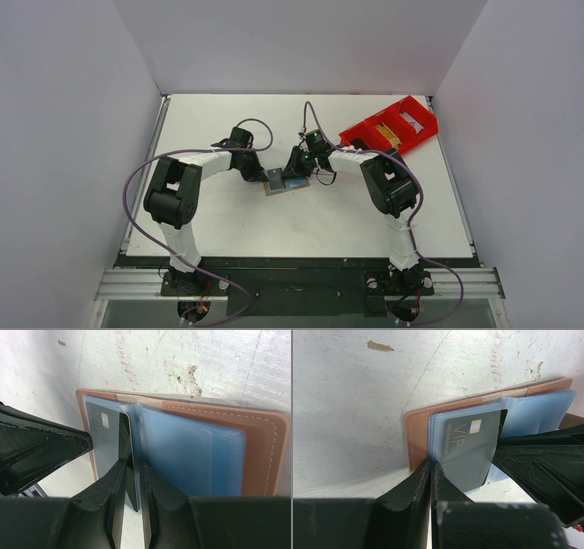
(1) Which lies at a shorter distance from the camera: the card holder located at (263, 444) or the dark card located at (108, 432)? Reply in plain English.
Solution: The card holder is nearer the lens.
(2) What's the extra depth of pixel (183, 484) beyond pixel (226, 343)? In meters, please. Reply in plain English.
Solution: The gap is 0.038 metres.
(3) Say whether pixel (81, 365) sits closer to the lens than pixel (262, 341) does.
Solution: No.
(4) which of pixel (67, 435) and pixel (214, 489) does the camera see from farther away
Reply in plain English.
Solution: That's pixel (67, 435).
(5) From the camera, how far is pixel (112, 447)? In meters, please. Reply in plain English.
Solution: 0.160 metres, roughly.
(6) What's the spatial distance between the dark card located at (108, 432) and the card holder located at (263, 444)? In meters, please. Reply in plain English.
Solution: 0.104 metres
